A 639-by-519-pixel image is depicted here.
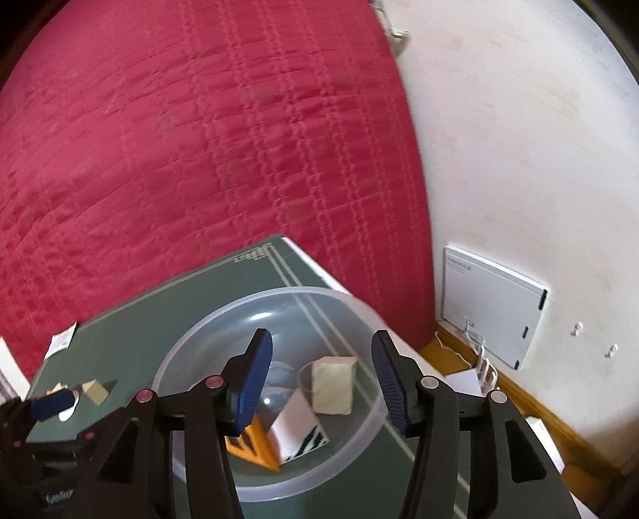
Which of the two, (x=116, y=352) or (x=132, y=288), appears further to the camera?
(x=132, y=288)

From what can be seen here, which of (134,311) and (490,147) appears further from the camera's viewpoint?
(490,147)

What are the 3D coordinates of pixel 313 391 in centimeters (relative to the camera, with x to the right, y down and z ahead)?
(-0.5, 9.3, 17.4)

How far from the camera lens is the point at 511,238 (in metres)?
0.530

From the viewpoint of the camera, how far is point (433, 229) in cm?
81.1

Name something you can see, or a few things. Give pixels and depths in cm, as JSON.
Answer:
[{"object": "bowl", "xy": [191, 351], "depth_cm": 23.5}, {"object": "flat white panel", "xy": [493, 307], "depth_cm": 64.8}]

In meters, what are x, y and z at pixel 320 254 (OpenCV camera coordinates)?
(0.001, -0.043, 0.651)

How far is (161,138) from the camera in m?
0.409

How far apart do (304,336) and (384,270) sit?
547mm

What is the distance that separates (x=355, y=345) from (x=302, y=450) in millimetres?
116

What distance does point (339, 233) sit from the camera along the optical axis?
2.144ft

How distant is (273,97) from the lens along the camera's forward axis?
47.5 cm

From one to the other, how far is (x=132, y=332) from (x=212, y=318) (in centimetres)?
23.8

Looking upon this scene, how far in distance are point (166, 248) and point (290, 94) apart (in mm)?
477

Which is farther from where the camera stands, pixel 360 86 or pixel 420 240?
pixel 420 240

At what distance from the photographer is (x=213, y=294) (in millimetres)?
396

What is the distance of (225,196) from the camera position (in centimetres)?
52.0

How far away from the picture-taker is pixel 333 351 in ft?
0.753
